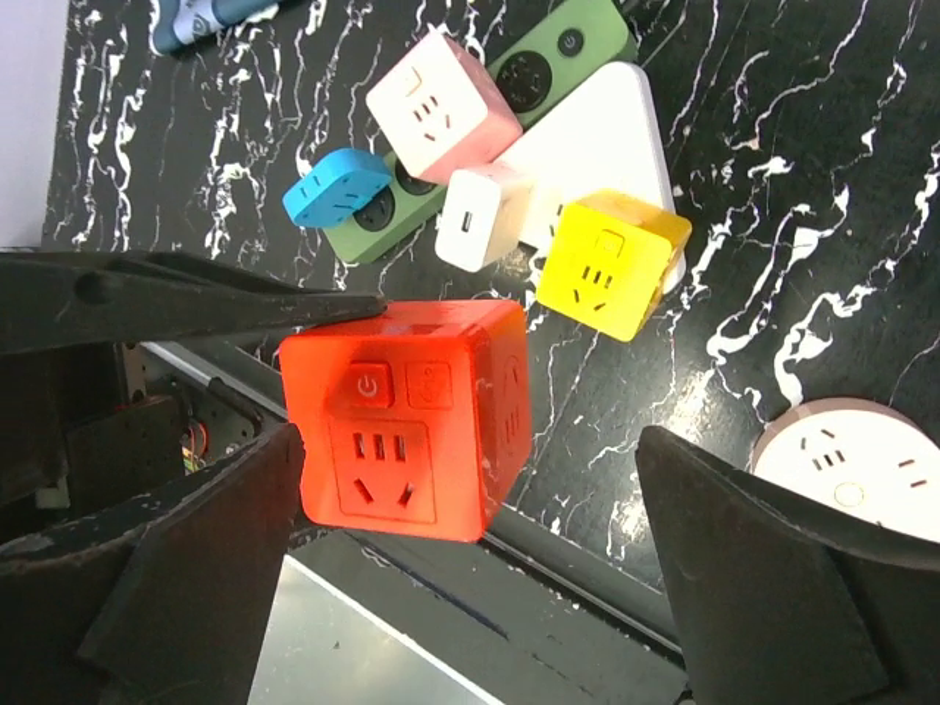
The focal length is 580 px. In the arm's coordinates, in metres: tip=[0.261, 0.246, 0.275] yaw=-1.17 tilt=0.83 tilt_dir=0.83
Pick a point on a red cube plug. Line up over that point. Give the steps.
Red cube plug: at (409, 410)
Going straight down, the gripper lands at: (472, 431)
Offset right in the image ≈ -0.017 m
Offset up in the image ≈ 0.005 m
Image right, in the arm's axes = (cos(yaw), sin(yaw)) = (cos(-1.17), sin(-1.17)) = (0.390, -0.921)
Image up, in the arm's axes = (-sin(yaw), cos(yaw)) = (0.921, 0.390)
Move = offset right × image right + offset up × image up = -0.017 × (0.390, -0.921) + 0.005 × (0.921, 0.390) = (-0.002, 0.018) m
Target = tip + move = (0.261, 0.246) + (-0.002, 0.018) = (0.259, 0.264) m
Distance to move = √((-0.002)² + 0.018²) = 0.018 m
Already lined up (within 0.02 m)? 0.018 < 0.02, so yes
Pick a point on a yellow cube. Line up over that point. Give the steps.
Yellow cube: at (619, 243)
Going straight down, the gripper lands at: (472, 431)
Offset right in the image ≈ 0.006 m
Offset up in the image ≈ 0.057 m
Image right, in the arm's axes = (cos(yaw), sin(yaw)) = (cos(-1.17), sin(-1.17)) = (0.390, -0.921)
Image up, in the arm's axes = (-sin(yaw), cos(yaw)) = (0.921, 0.390)
Move = offset right × image right + offset up × image up = 0.006 × (0.390, -0.921) + 0.057 × (0.921, 0.390) = (0.055, 0.017) m
Target = tip + move = (0.261, 0.246) + (0.055, 0.017) = (0.316, 0.263) m
Distance to move = √(0.055² + 0.017²) = 0.058 m
Already lined up (within 0.02 m)? 0.058 ≥ 0.02, so no
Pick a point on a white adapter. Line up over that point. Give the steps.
White adapter: at (488, 197)
Going straight down, the gripper lands at: (472, 431)
Offset right in the image ≈ -0.068 m, ignoring height (the point only appears right of the landing spot because of the viewpoint)
Offset up in the image ≈ 0.084 m
Image right, in the arm's axes = (cos(yaw), sin(yaw)) = (cos(-1.17), sin(-1.17)) = (0.390, -0.921)
Image up, in the arm's axes = (-sin(yaw), cos(yaw)) = (0.921, 0.390)
Move = offset right × image right + offset up × image up = -0.068 × (0.390, -0.921) + 0.084 × (0.921, 0.390) = (0.051, 0.095) m
Target = tip + move = (0.261, 0.246) + (0.051, 0.095) = (0.312, 0.341) m
Distance to move = √(0.051² + 0.095²) = 0.108 m
Already lined up (within 0.02 m)? 0.108 ≥ 0.02, so no
